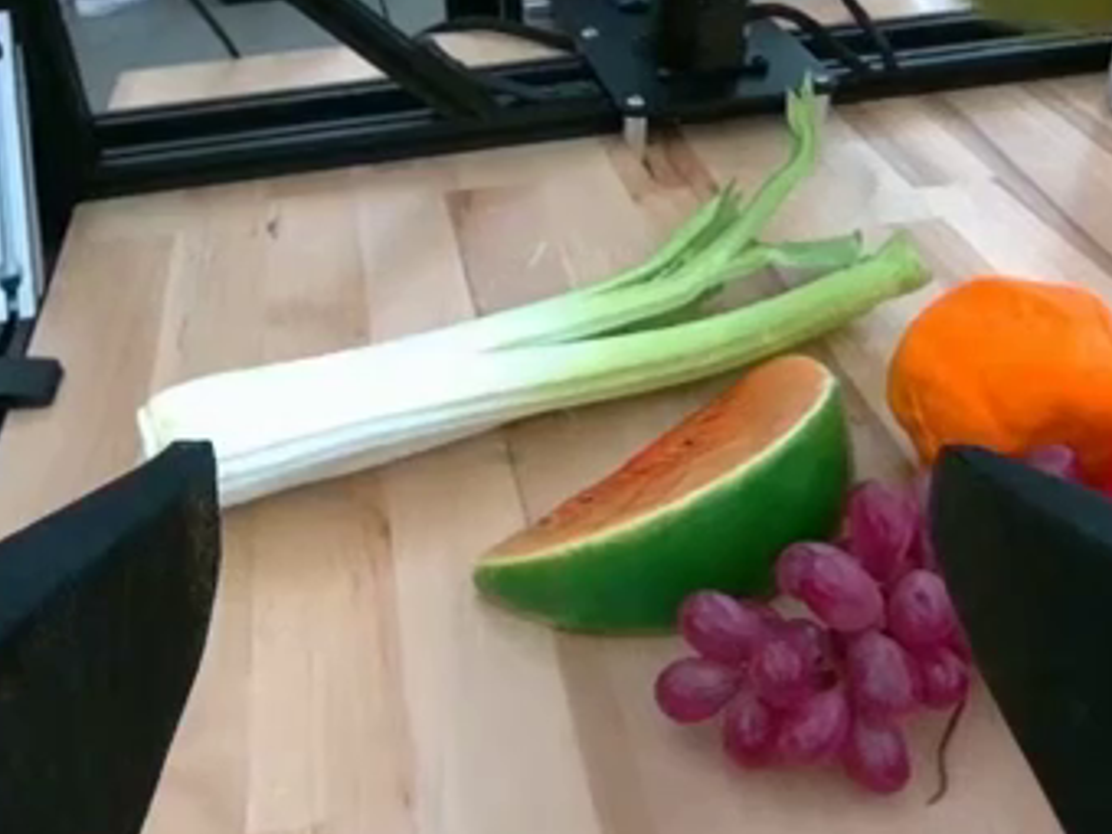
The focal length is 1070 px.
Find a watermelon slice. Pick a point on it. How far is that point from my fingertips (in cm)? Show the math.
Where the fingertips would meet: pixel (596, 481), depth: about 10.9 cm
Watermelon slice: pixel (678, 528), depth: about 30.5 cm
Ahead = object depth - fingertip depth = 30.5 - 10.9 = 19.6 cm
Right of the fingertips: about 4.3 cm
Down from the fingertips: about 4.7 cm
Total distance = sqrt(ahead^2 + right^2 + down^2) = sqrt(19.6^2 + 4.3^2 + 4.7^2) = 20.6 cm
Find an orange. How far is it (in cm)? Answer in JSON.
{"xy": [1012, 377], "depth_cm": 31.8}
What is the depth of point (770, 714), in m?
0.269
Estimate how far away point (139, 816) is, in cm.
8.7
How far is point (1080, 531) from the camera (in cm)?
8.5
